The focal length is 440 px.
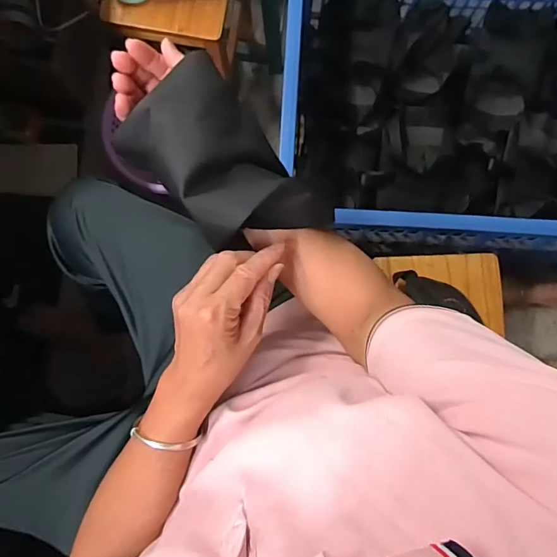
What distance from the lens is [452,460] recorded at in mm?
206

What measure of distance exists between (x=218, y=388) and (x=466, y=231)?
70.3 cm

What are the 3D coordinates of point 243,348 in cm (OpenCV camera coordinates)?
(-2.8, 5.7, 35.8)

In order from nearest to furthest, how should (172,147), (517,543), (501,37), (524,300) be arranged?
(517,543) < (172,147) < (501,37) < (524,300)

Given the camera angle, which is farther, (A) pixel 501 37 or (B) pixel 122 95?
(A) pixel 501 37

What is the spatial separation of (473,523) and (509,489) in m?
0.022

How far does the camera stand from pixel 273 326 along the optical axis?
1.639ft

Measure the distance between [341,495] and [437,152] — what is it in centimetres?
81.2

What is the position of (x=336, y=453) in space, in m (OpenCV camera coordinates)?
(0.032, 0.097, 0.247)

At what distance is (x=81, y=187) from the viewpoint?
0.544 m

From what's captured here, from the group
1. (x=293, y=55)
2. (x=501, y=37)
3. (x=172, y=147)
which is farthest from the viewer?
(x=501, y=37)

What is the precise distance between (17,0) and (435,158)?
898 mm

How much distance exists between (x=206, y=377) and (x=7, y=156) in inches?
36.46

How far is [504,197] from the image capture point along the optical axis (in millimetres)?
950

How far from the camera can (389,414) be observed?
0.243m

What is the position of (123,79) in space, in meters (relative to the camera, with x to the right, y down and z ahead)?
(-0.137, -0.175, 0.392)

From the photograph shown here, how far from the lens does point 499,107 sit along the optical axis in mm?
988

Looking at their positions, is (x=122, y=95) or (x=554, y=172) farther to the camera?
(x=554, y=172)

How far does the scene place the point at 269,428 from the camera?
0.322 metres

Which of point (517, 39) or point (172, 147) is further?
point (517, 39)

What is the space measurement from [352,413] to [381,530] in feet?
0.202

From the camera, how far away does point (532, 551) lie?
0.169 metres

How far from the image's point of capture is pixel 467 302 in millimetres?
733
